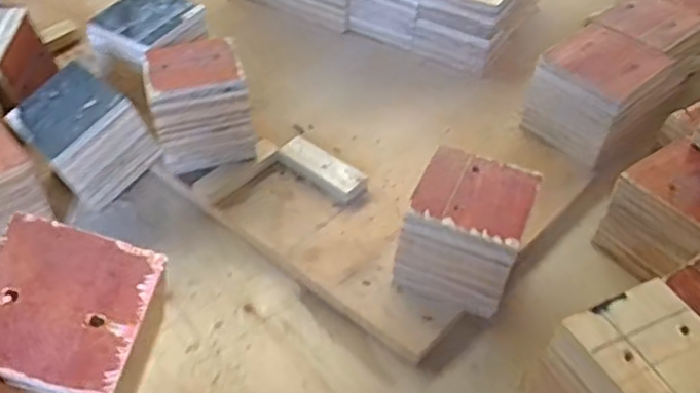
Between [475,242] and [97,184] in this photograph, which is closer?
[475,242]

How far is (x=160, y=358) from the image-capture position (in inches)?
22.15

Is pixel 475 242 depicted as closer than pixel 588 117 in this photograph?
Yes

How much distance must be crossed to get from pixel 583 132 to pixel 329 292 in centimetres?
32.9

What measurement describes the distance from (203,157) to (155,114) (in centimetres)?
6.7

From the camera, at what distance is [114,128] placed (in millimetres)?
648

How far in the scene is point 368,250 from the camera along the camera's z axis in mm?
643

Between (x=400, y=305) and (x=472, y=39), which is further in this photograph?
(x=472, y=39)

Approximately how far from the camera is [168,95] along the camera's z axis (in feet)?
2.063

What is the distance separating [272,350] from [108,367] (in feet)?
0.805

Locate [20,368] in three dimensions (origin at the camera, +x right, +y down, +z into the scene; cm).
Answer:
(-16.7, 8.7, 33.4)

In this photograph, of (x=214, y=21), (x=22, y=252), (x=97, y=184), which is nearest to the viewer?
(x=22, y=252)

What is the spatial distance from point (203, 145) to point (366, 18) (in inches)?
13.38

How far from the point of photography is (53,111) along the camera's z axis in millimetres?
643

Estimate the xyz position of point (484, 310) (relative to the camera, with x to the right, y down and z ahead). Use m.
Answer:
(0.112, 0.096, 0.588)

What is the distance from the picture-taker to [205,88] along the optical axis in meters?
0.633

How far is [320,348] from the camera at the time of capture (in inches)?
22.91

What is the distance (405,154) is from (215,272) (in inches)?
9.33

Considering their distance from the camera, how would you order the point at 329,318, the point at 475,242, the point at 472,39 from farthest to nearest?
the point at 472,39 → the point at 329,318 → the point at 475,242

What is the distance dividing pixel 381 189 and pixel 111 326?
1.279 feet

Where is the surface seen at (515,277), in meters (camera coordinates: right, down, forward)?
(0.153, 0.076, 0.660)

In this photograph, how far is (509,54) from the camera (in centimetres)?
92.9

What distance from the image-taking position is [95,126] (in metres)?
0.635
